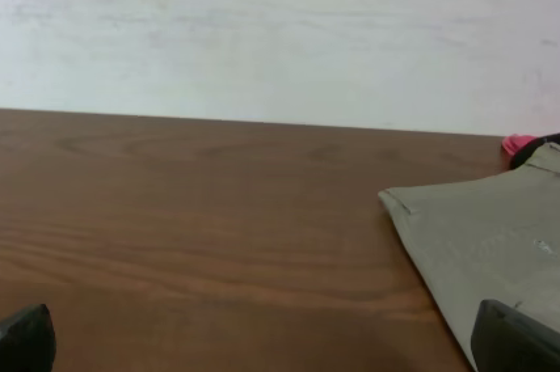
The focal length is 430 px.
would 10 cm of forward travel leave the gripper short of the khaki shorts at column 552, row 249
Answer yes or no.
yes

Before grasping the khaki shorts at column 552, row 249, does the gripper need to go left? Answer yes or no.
no

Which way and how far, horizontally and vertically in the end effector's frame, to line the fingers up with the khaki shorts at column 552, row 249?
23.3 cm right and 11.8 cm down

